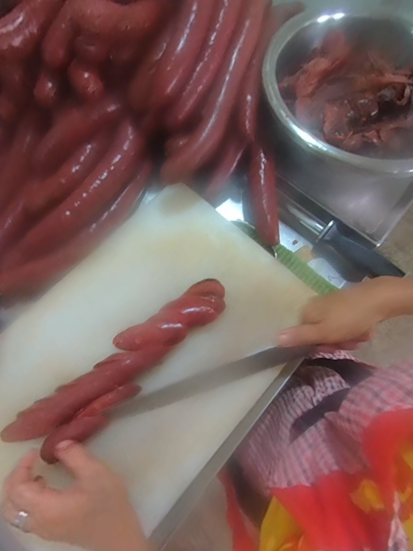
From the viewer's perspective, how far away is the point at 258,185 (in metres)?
0.423

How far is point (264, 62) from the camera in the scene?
0.404 m

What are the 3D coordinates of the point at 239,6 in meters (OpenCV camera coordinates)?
(0.044, -0.352, 0.389)

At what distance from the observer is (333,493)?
198mm

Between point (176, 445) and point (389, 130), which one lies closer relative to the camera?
point (176, 445)

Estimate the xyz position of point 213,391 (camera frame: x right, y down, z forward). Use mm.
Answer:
(9, 147, 377)

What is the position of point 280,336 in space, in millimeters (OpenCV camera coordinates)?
(85, 70, 340)

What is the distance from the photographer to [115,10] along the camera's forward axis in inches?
13.20

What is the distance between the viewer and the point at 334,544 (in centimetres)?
17.7

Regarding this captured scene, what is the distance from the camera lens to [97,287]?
0.406 m

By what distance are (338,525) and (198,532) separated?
3.766 ft

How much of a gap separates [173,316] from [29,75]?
1.191ft

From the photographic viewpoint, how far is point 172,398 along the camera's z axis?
14.55 inches

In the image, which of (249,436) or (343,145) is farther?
(249,436)

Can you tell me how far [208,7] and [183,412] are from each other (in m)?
0.495

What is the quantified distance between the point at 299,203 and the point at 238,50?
22.1 cm

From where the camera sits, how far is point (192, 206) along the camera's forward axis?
17.45 inches

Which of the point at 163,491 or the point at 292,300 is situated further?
the point at 292,300

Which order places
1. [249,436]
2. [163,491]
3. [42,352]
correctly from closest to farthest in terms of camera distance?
[163,491] < [42,352] < [249,436]

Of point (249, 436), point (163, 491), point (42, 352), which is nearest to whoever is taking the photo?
point (163, 491)

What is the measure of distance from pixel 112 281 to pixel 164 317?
0.096 meters

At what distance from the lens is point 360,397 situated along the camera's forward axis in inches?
9.17

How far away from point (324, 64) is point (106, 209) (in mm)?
375
